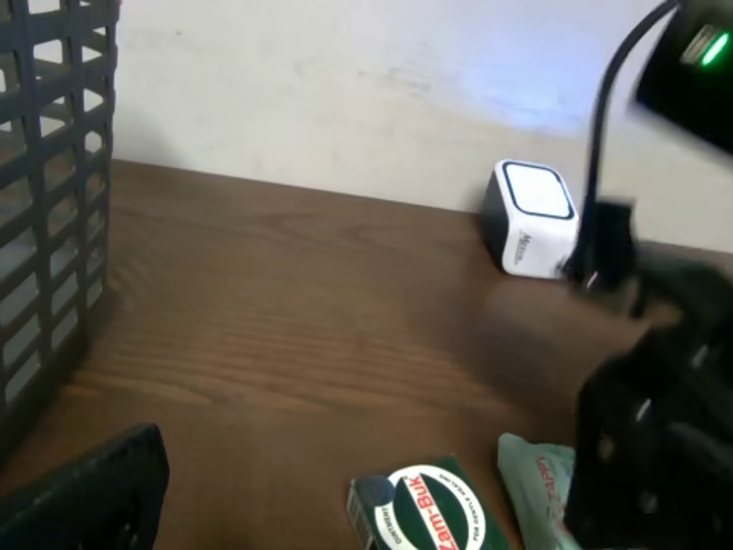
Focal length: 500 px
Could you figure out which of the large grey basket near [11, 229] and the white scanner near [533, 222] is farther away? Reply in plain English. The white scanner is farther.
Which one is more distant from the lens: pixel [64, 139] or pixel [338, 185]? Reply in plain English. Pixel [338, 185] is deeper.
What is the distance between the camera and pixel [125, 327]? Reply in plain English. Roughly 348 millimetres from the viewpoint.
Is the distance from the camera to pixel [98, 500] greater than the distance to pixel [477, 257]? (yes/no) No
